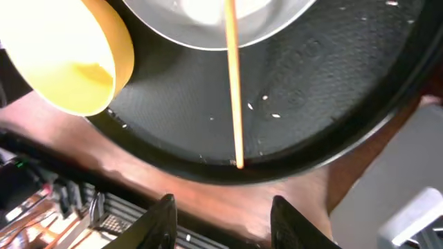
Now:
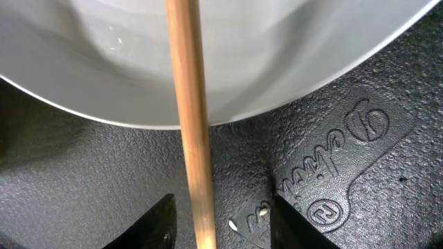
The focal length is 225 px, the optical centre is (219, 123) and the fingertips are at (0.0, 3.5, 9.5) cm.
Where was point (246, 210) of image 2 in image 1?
[257, 97]
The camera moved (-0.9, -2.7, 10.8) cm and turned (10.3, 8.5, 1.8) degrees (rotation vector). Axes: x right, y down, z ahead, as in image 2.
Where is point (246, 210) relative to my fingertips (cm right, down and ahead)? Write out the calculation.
Same point in image 1: (257, 97)
Lens distortion: small
Corrected for the turn = (257, 97) rotated by (-10.3, -8.5, -1.8) degrees = (223, 137)
Disparity in y = 137 - 210 = -73 px
Pixels from centre = 137 - 123 = 14 px
Depth = (focal length * move down - pixels from centre * move ahead) / disparity = (225 * (-2.7) - 14 * 10.8) / (-73) = (-607.5 - 151.2) / (-73) = -758.7 / (-73) = 10.4 cm
Right of the camera = (x - centre x) * depth / focal length = (246 - 219) * 10.4 / 225 = 1.2 cm
Down from the camera = (y - centre y) * depth / focal length = (210 - 123) * 10.4 / 225 = 4.0 cm
From the fingertips = (right, down, depth) - fingertips = (1.2, 4.0, 10.4) - (0.0, 3.5, 9.5) = (1.2, 0.5, 0.9) cm
Between the fingers? maybe
